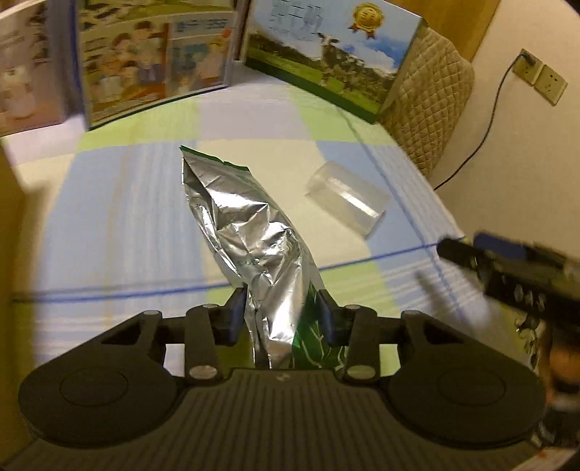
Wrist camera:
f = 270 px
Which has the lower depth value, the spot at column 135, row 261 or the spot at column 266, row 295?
spot at column 266, row 295
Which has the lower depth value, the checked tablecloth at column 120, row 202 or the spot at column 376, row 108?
checked tablecloth at column 120, row 202
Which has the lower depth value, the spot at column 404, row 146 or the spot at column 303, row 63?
spot at column 303, row 63
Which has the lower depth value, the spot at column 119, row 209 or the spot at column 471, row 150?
spot at column 119, row 209
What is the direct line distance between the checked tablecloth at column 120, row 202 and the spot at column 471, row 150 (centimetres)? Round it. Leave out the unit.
88
